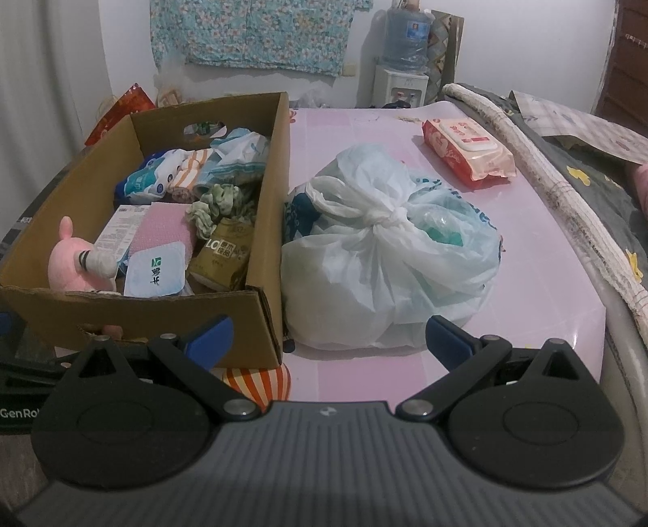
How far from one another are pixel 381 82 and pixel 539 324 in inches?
68.07

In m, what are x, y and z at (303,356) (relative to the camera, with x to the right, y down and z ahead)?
(-0.020, 0.093, 0.241)

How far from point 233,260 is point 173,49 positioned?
1.890m

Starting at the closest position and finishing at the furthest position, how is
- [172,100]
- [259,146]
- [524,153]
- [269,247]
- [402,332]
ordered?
[269,247] < [402,332] < [259,146] < [524,153] < [172,100]

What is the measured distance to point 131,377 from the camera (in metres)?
0.058

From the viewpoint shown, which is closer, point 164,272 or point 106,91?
point 164,272

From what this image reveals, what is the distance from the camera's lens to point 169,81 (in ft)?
5.111

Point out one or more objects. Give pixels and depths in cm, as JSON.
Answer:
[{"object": "knot", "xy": [388, 216], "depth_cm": 22.7}, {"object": "knotted white plastic bag", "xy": [385, 259], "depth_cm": 22.2}]

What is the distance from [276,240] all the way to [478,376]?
7.44 inches

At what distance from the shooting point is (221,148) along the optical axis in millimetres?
377

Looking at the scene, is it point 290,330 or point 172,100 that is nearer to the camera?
point 290,330

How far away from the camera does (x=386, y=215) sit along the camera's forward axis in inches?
8.97

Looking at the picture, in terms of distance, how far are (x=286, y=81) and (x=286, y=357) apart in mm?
1874

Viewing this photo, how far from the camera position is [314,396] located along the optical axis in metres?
0.217

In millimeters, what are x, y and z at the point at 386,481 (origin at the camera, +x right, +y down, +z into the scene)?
(9, 38, 37)

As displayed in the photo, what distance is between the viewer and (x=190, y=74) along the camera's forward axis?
156.1 centimetres

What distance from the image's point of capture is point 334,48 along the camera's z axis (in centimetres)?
158.2

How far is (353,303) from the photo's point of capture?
0.701ft
